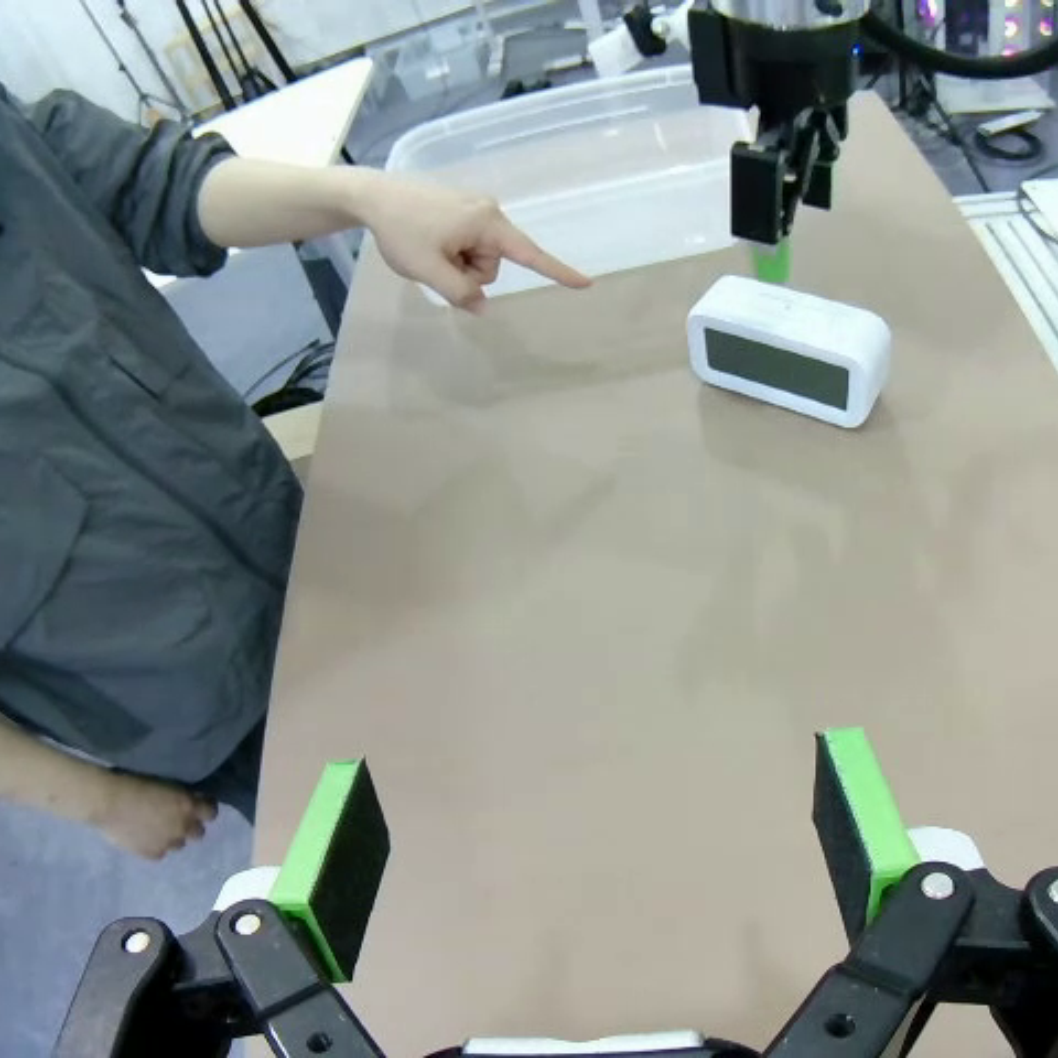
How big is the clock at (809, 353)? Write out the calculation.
True size ≈ 14.1 cm
Edges: (688, 315), (884, 378)
Size in the image = √((884 - 688)² + (378 - 315)²) = 206 px
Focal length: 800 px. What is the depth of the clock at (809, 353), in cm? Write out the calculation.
Distance = focal length · true size / size in the image = 800 · 14.1 / 206 = 54.8 cm
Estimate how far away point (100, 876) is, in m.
1.51
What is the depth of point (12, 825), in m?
1.63
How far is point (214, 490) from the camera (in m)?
0.59
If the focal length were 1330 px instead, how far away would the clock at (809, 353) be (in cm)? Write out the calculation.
Distance = focal length · true size / size in the image = 1330 · 14.1 / 206 = 91.0 cm
